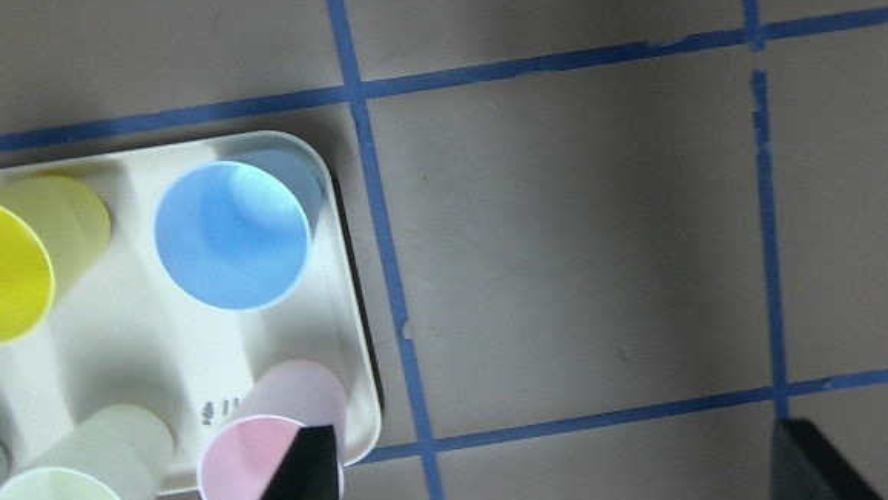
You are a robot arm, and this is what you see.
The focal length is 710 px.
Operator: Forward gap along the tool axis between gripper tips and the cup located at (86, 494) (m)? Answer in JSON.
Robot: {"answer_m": 0.203}
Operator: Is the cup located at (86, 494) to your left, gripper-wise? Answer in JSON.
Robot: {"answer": true}
